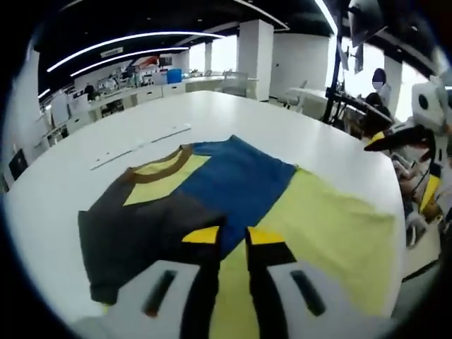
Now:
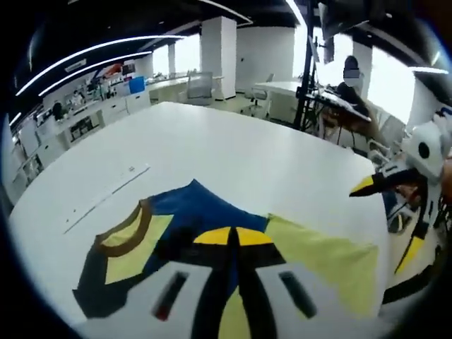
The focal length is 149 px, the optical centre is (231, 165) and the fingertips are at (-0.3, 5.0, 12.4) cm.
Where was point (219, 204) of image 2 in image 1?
[257, 153]
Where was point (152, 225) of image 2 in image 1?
[189, 162]
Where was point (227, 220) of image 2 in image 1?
[261, 165]
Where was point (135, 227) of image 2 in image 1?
[173, 162]
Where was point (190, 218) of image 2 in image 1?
[226, 160]
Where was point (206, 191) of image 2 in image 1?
[244, 143]
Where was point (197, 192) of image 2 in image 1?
[235, 143]
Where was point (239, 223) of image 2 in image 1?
[270, 168]
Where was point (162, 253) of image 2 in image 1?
[193, 182]
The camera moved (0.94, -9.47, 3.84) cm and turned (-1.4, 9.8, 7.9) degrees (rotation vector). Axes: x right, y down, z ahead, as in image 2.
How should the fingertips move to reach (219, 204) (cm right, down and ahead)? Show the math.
Match in image 1: (257, 153)
Lens distortion: small
With the camera's turn undone = (257, 153) rotated by (1.4, -9.8, -7.9) degrees = (229, 148)
Shift in y = 148 - 204 = -56 px
Pixels from centre = 148 - 165 = -17 px
Depth = (focal length × move down - pixels from centre × move ahead) / shift = (149 × (-9.47) - (-17) × 3.84) / (-56) = (-1411.03 - (-65.28)) / (-56) = -1345.75 / (-56) = 24.0 cm
Right of the camera ≈ -2.0 cm
Down from the camera ≈ 6.4 cm
Offset = (right, down, depth) - fingertips = (-2.0, 6.4, 24.0) - (-0.3, 5.0, 12.4) = (-1.7, 1.4, 11.6) cm
Between the fingers? no
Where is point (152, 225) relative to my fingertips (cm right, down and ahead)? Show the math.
Match in image 1: (189, 162)
Lens distortion: too large to triangulate
Depth ≈ 20.0 cm
Right of the camera ≈ -12.7 cm
Down from the camera ≈ 9.6 cm
Offset = (right, down, depth) - fingertips = (-12.7, 9.6, 20.0) - (-0.3, 5.0, 12.4) = (-12.4, 4.6, 7.6) cm
Between the fingers? no
